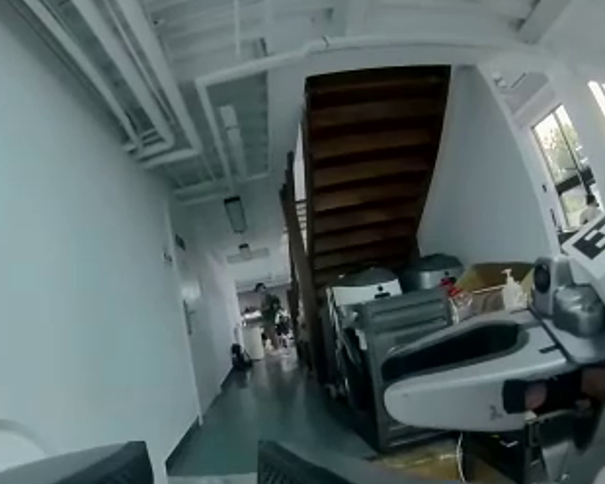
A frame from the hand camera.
**Next: the point at x=428, y=463 or the point at x=45, y=90, which is closer to the camera?**
The point at x=45, y=90.

**Checking: how far is the point at x=135, y=285 from my camera right now?**
5.2 ft.

**the point at x=96, y=164 or the point at x=399, y=244 nearer to camera**
The point at x=96, y=164.

**Give the depth of the point at x=350, y=225 relative to the camera.**
10.9 ft.

**At what distance from the camera does the point at x=326, y=469 appear?**
0.2 ft.

**From the point at x=135, y=285, how far is the point at x=326, y=469?**
6.1 ft.

**What's the as-the-crow-flies distance from the point at x=399, y=244 to the point at x=350, y=225?**
3.0 ft.

